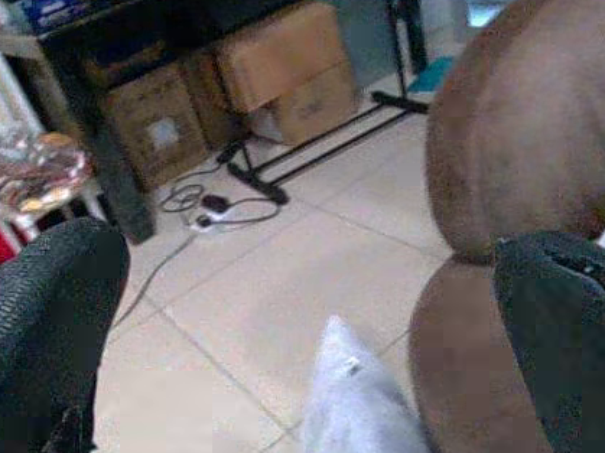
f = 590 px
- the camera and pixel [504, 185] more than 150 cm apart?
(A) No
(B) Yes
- A
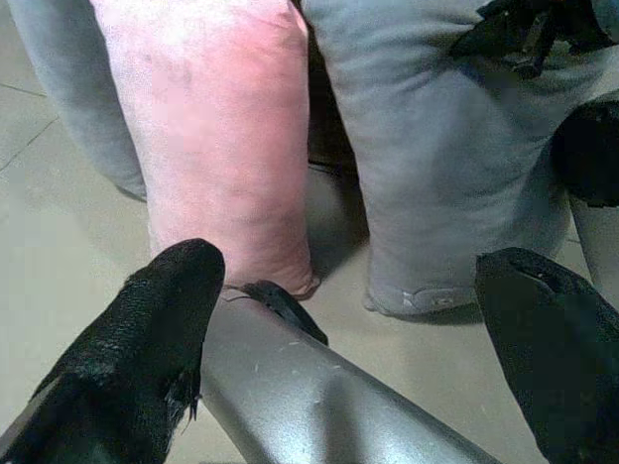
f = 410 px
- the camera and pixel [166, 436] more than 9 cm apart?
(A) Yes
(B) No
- B
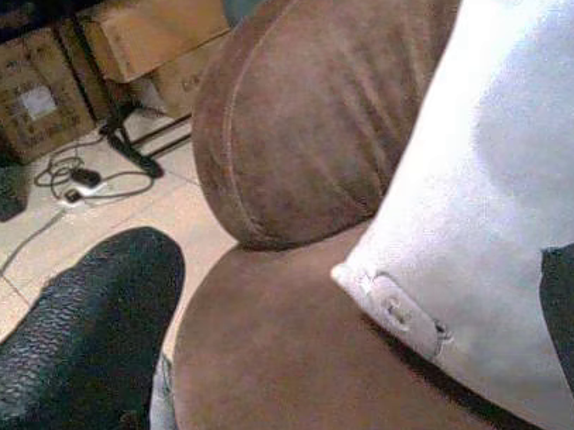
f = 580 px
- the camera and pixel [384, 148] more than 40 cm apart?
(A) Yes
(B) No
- A
